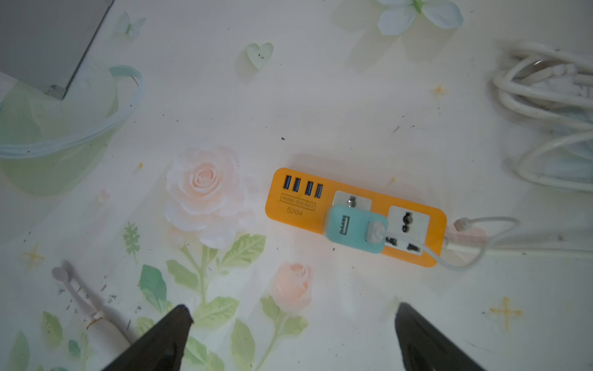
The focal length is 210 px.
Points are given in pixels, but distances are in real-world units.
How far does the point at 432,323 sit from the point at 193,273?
25.3 cm

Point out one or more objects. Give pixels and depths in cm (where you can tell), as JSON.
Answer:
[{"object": "orange power strip", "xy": [298, 205], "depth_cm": 19.9}, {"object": "teal plug adapter", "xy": [354, 230], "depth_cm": 14.7}, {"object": "thin white cable", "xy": [460, 268]}]

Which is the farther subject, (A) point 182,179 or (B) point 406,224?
(A) point 182,179

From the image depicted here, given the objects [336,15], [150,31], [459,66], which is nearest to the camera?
[459,66]

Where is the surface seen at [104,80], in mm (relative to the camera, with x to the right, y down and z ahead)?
(-261, -133, 282)

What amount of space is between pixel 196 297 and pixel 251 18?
0.323m

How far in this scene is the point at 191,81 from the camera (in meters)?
0.267

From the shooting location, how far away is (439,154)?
22.2 centimetres

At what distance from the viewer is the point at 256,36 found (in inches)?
10.50

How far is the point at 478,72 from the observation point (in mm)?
230

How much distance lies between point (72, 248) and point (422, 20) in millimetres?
490

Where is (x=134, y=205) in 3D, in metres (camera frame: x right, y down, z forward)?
(-0.199, 0.023, 0.250)

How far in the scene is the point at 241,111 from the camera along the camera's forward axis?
9.99 inches

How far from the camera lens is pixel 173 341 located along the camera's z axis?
79 millimetres

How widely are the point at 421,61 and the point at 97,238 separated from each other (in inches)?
16.90

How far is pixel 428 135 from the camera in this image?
0.226 meters

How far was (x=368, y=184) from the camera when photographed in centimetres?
22.5

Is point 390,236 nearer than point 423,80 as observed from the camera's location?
Yes
